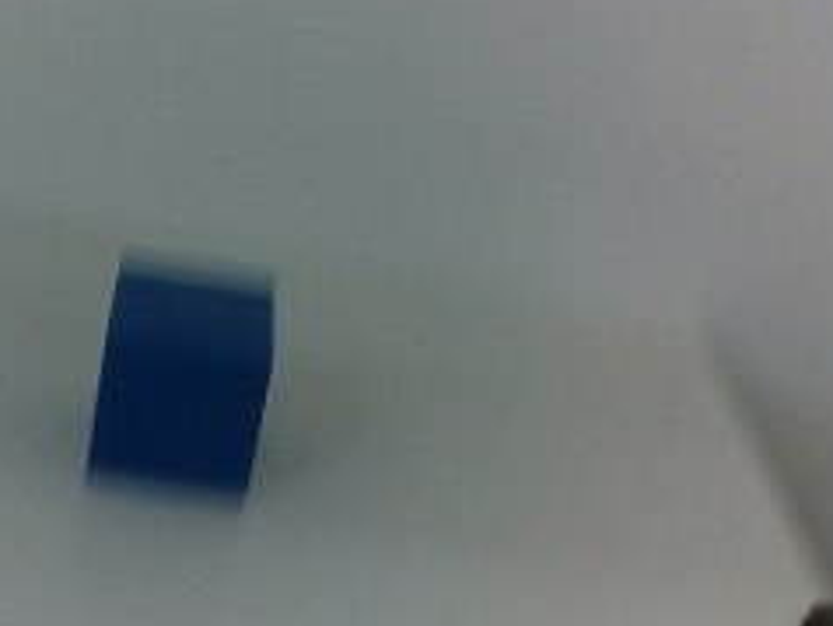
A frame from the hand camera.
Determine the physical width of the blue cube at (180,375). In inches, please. 2.0 in.
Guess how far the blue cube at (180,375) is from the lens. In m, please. 0.470 m.
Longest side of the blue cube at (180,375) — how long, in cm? 7.1 cm.
